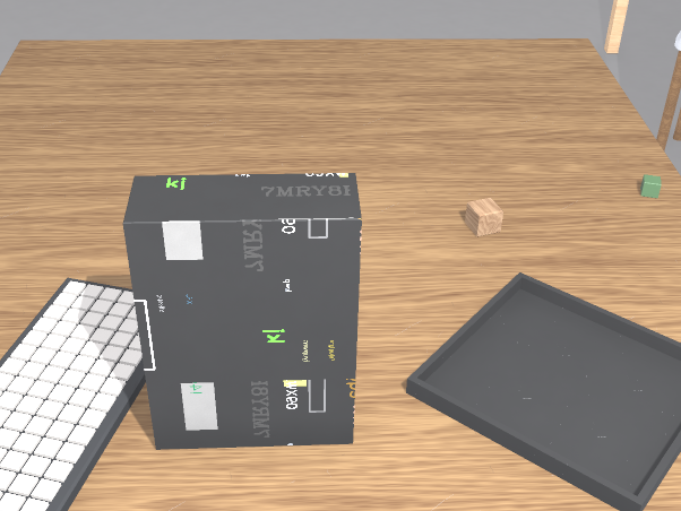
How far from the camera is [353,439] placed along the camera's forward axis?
0.76 m

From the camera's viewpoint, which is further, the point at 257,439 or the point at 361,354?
the point at 361,354

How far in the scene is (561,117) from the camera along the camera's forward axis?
4.034 ft

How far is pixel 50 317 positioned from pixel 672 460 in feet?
1.83

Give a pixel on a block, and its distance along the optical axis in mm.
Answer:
(651, 185), 1061 mm

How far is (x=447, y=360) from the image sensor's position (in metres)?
0.83

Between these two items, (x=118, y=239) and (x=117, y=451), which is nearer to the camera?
(x=117, y=451)

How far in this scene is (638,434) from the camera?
0.77 metres

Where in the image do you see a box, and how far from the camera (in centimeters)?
(247, 306), 66.2 centimeters

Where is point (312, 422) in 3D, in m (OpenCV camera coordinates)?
(-0.022, 0.134, 0.736)

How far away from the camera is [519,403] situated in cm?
79.2

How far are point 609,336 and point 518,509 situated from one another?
0.23m

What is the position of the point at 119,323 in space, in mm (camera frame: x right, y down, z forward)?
(-204, 63, 846)

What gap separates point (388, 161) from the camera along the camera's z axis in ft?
3.70

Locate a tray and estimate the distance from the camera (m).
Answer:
(569, 390), 0.806 m

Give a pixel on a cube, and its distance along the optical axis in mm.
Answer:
[483, 217], 984 mm

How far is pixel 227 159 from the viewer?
1.12 meters

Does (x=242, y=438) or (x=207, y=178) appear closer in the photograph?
(x=207, y=178)

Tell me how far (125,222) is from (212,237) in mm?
59

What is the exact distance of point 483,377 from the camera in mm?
818

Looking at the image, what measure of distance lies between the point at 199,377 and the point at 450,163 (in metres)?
0.53
